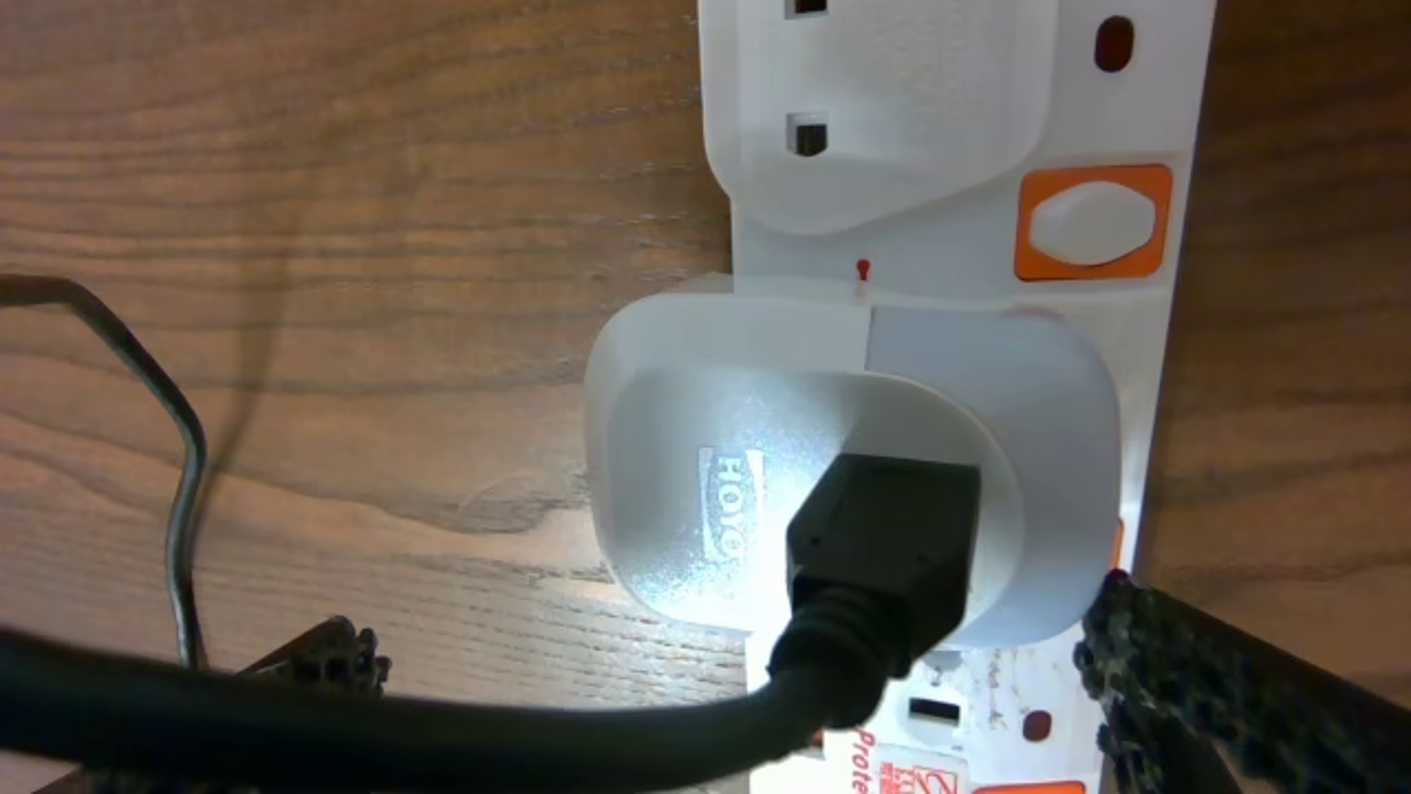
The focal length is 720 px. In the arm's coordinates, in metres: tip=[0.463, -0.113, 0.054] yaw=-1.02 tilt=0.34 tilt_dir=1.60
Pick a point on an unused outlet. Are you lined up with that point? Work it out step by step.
Unused outlet: pixel (805, 122)
Where the gripper would land: (710, 631)
Gap right in the image ~ 0.007 m
Gap up in the image ~ 0.069 m
Image right, in the arm's axes = (cos(yaw), sin(yaw)) = (cos(-1.02), sin(-1.02)) = (0.523, -0.852)
Image up, in the arm's axes = (-sin(yaw), cos(yaw)) = (0.852, 0.523)
Move = gap right * image right + gap up * image up = 0.007 * (0.523, -0.852) + 0.069 * (0.852, 0.523) = (0.062, 0.030) m
New position = tip + move = (0.463, -0.113) + (0.062, 0.030) = (0.525, -0.083) m
Distance to move = sqrt(0.062**2 + 0.030**2) = 0.069 m
Lined up (within 0.02 m)? 0.069 >= 0.02, so no
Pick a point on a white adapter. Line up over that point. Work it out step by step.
White adapter: pixel (953, 135)
Where the gripper would land: (710, 631)
Gap right in the image ~ 0.027 m
Gap up in the image ~ 0.067 m
Image right, in the arm's axes = (cos(yaw), sin(yaw)) = (cos(-1.02), sin(-1.02)) = (0.523, -0.852)
Image up, in the arm's axes = (-sin(yaw), cos(yaw)) = (0.852, 0.523)
Move = gap right * image right + gap up * image up = 0.027 * (0.523, -0.852) + 0.067 * (0.852, 0.523) = (0.071, 0.012) m
New position = tip + move = (0.463, -0.113) + (0.071, 0.012) = (0.534, -0.101) m
Distance to move = sqrt(0.071**2 + 0.012**2) = 0.072 m
Lined up before moving (within 0.02 m)? 0.072 >= 0.02, so no
